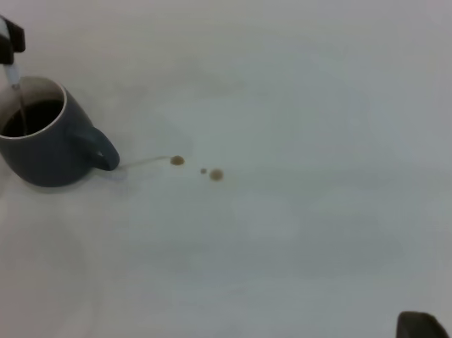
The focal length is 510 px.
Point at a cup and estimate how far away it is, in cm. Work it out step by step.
Position in the image: (54, 156)
Edge pixels: (11, 168), (82, 109)
Apparent span = sqrt((82 - 11)**2 + (168 - 109)**2) = 92 px
Real span ~ 9.4 cm
Distance from the camera = focal length * real span / apparent span = 510 * 9.4 / 92 = 52.1 cm
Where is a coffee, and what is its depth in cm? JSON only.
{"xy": [42, 113], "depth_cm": 53.4}
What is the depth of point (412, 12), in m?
0.693
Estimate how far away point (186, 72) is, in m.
0.645
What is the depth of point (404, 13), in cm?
69.2
